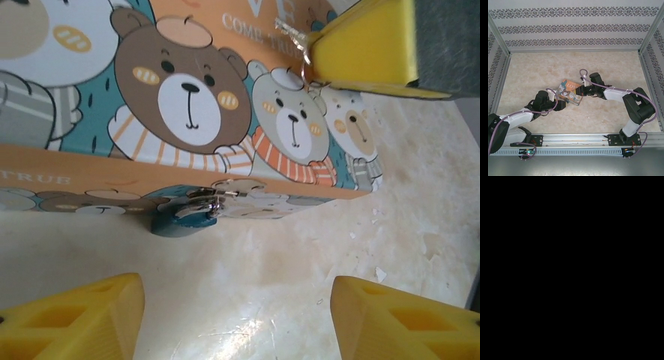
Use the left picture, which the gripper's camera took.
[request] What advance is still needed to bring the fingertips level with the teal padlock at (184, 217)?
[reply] 4.0 cm.
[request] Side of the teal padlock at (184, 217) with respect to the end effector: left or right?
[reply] Left.
